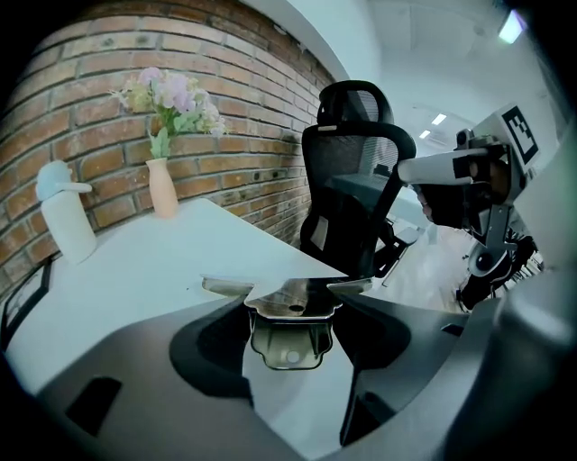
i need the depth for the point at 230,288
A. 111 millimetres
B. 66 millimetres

A. 111 millimetres

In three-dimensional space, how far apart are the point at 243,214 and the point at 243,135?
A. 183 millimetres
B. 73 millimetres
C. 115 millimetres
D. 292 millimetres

D. 292 millimetres

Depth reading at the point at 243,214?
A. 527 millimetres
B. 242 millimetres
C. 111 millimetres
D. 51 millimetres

A. 527 millimetres

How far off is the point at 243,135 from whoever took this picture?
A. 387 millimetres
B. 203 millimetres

A. 387 millimetres

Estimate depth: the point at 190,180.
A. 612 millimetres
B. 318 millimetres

B. 318 millimetres

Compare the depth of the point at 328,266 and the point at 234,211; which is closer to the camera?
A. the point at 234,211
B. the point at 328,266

B. the point at 328,266

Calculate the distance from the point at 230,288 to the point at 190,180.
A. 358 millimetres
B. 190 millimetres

A. 358 millimetres

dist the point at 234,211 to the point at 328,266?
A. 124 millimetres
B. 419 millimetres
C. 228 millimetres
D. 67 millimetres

B. 419 millimetres

